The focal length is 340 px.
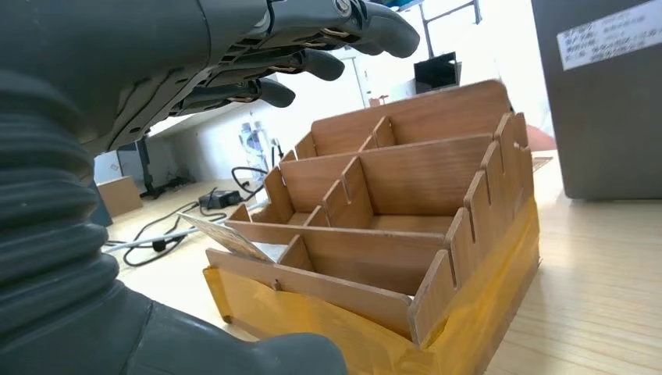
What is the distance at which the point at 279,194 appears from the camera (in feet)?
1.083
